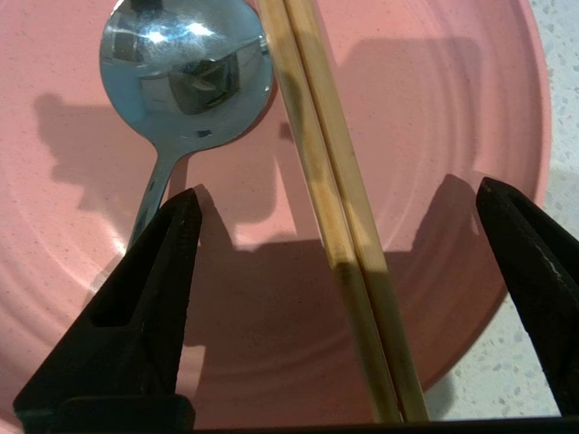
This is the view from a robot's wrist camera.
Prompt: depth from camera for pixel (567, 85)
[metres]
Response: 0.165 metres, roughly.

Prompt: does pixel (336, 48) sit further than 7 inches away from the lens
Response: No

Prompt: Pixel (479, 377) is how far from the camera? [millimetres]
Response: Pixel (479, 377) sits about 155 millimetres away.

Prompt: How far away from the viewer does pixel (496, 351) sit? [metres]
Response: Roughly 0.156 metres from the viewpoint.

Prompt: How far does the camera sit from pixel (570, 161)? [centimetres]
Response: I'd estimate 16.5 centimetres.

